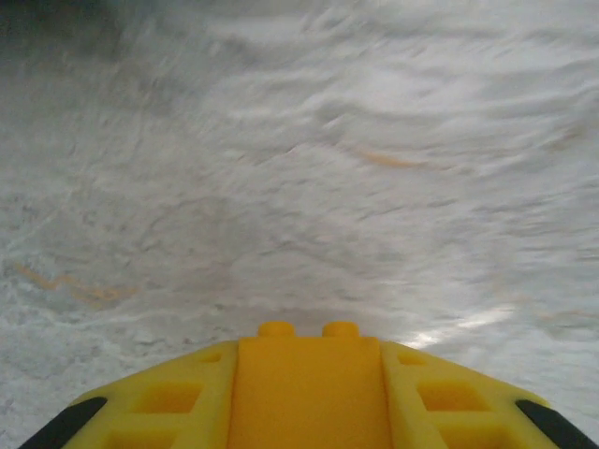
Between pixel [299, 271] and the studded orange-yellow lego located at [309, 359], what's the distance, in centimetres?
3.4 cm
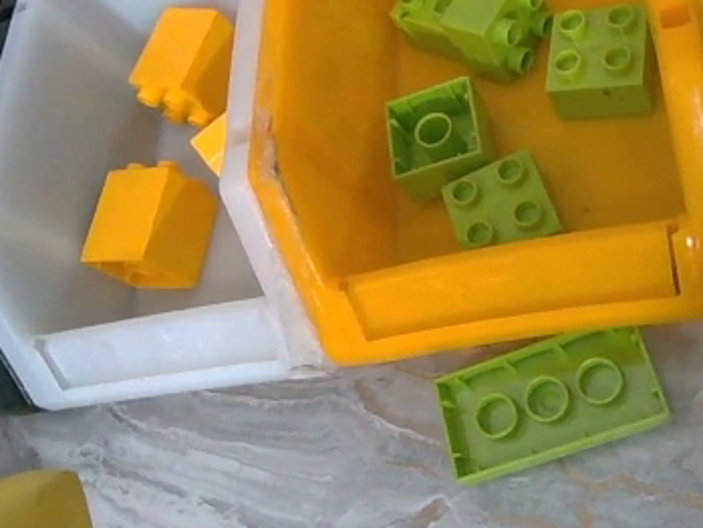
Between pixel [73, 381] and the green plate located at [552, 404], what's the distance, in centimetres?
16.5 cm
